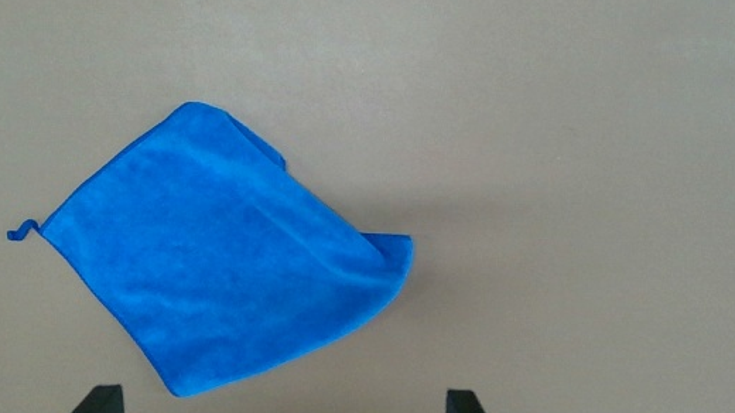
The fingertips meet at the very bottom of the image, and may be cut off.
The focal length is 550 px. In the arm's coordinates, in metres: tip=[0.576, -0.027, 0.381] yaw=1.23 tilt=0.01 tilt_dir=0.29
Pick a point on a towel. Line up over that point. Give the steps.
Towel: at (231, 249)
Spot straight below the gripper: (308, 214)
Offset right in the image ≈ -0.079 m
Offset up in the image ≈ -0.035 m
Image right, in the arm's axes = (cos(yaw), sin(yaw)) = (cos(1.23), sin(1.23)) = (0.334, 0.942)
Image up, in the arm's axes = (-sin(yaw), cos(yaw)) = (-0.942, 0.334)
Move = offset right × image right + offset up × image up = -0.079 × (0.334, 0.942) + (-0.035) × (-0.942, 0.334) = (0.007, -0.086) m
New position = tip + move = (0.576, -0.027) + (0.007, -0.086) = (0.583, -0.113) m
Distance to move = √(0.007² + (-0.086)²) = 0.086 m
Already lined up (within 0.02 m)? 0.086 ≥ 0.02, so no
